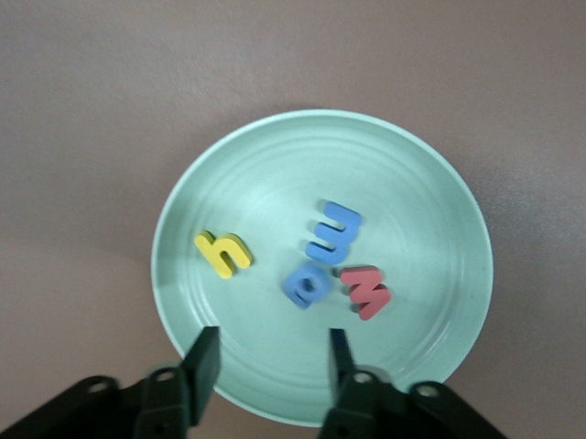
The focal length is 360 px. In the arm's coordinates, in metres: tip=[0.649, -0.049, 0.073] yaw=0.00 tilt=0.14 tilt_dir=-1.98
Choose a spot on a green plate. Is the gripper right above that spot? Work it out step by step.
Green plate: pixel (261, 185)
Spot straight below the gripper: (285, 295)
Error right in the picture ≈ -0.013 m
Error up in the picture ≈ 0.072 m
Picture right, in the arm's axes = (cos(yaw), sin(yaw)) = (cos(0.00), sin(0.00)) = (1.000, 0.000)
Picture up, in the arm's axes = (-sin(yaw), cos(yaw)) = (0.000, 1.000)
Move = error right * picture right + error up * picture up = -0.013 * (1.000, 0.000) + 0.072 * (0.000, 1.000) = (-0.013, 0.072) m
Goal = tip + move = (0.649, -0.049) + (-0.013, 0.072) = (0.636, 0.023) m
Distance to move = sqrt((-0.013)^2 + 0.072^2) = 0.073 m
Lined up (within 0.02 m)? 0.073 >= 0.02, so no
